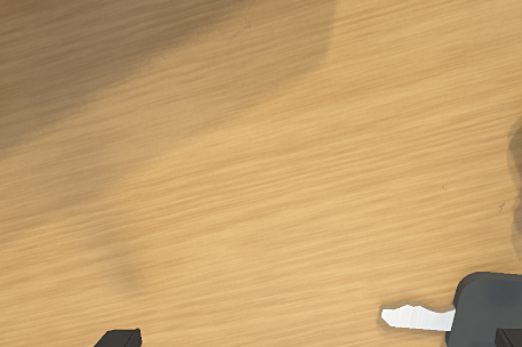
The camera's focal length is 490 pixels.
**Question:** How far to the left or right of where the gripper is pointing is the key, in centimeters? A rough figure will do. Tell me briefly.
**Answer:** Something like 4 centimeters right.

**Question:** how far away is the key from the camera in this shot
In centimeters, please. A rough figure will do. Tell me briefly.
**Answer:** 13 centimeters, roughly.

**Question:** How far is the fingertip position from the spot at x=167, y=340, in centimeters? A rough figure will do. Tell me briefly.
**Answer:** 4 centimeters.

